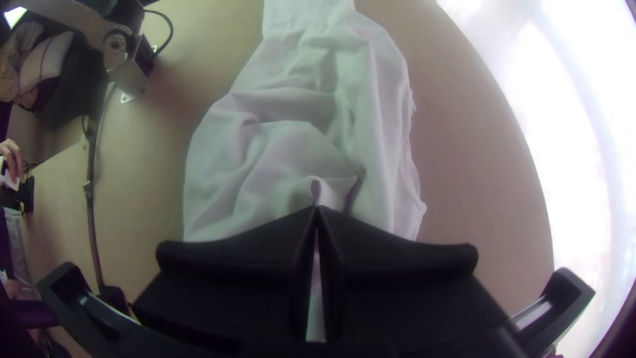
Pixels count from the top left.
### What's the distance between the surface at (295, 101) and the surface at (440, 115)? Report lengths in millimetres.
216 millimetres

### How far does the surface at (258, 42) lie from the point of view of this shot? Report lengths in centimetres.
31.4 centimetres

